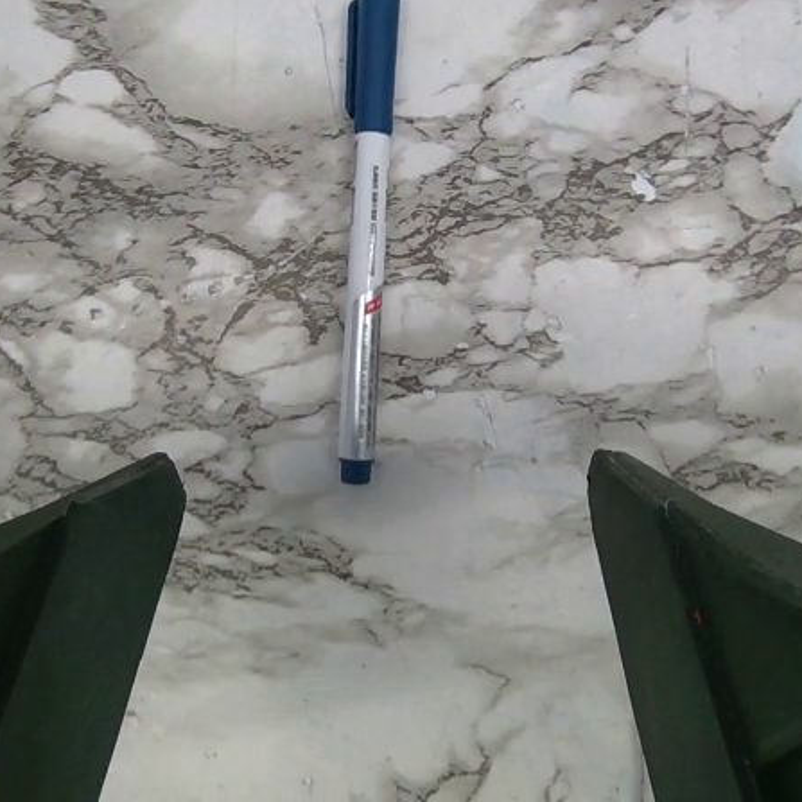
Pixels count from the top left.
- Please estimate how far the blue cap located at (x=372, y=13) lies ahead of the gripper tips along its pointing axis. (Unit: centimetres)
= 12.2
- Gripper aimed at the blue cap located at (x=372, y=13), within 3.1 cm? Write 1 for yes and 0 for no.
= 0
